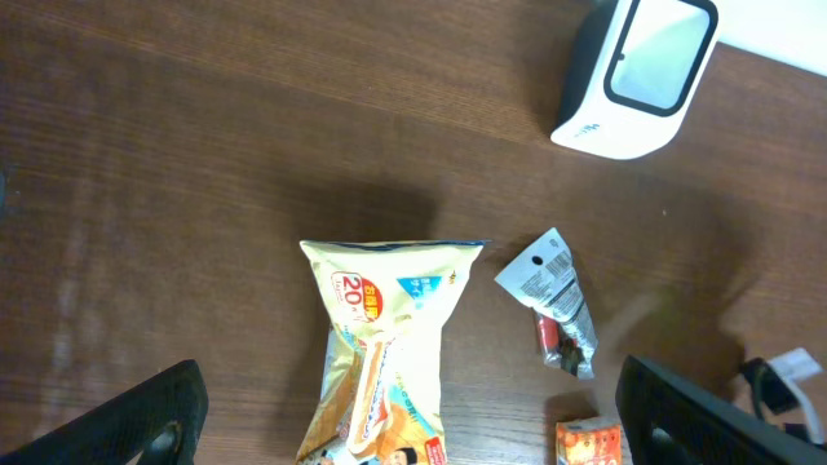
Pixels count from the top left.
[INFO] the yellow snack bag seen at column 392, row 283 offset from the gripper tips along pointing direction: 17.1 cm
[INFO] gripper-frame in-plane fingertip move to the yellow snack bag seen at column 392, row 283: 1.5 cm left, 8.4 cm down
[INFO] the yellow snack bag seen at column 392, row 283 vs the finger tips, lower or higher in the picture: higher
